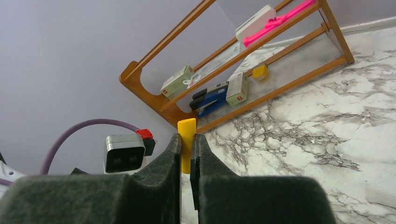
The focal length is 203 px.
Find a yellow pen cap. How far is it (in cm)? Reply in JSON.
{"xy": [186, 130], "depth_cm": 13.7}
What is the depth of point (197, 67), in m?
0.638
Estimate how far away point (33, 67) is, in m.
0.580
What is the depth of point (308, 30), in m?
0.604
